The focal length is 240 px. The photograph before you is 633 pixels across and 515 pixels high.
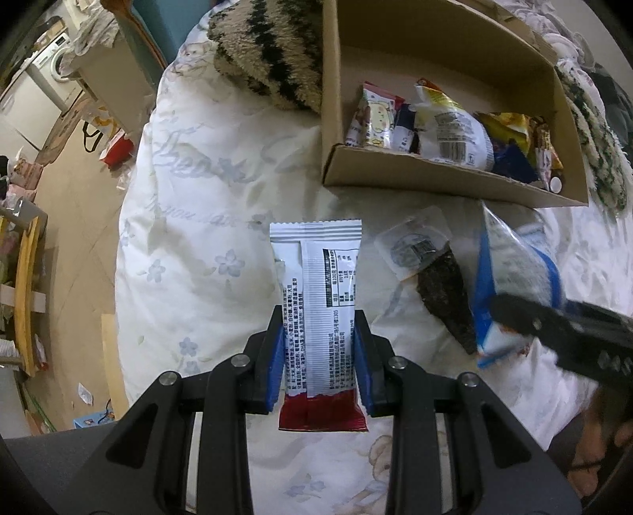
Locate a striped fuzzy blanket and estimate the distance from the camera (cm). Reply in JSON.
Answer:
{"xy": [269, 52], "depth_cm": 17.6}

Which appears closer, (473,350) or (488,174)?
(488,174)

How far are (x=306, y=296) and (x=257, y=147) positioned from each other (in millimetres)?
171

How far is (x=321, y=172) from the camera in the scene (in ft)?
0.666

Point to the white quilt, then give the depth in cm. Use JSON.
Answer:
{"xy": [197, 237], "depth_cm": 18.2}

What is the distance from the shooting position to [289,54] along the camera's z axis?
17.8cm

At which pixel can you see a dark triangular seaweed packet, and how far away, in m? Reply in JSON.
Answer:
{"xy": [439, 293], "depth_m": 0.181}

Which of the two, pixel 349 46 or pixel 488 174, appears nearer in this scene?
pixel 488 174

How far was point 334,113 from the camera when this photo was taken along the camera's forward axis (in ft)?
0.377

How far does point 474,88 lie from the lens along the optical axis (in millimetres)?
211

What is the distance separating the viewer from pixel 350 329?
0.100 m

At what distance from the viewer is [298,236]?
4.29 inches

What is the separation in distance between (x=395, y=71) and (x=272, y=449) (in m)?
0.379

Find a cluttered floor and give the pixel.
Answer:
[71, 197]

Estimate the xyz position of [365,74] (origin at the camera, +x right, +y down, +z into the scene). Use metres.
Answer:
(0.050, -0.191, 0.205)

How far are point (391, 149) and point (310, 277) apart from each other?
0.150 m

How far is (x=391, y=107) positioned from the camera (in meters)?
0.184

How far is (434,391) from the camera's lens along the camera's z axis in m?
0.063

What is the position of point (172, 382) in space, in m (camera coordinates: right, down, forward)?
(-0.046, 0.041, 0.059)

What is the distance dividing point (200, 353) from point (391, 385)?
0.507ft

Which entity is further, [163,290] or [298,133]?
[298,133]
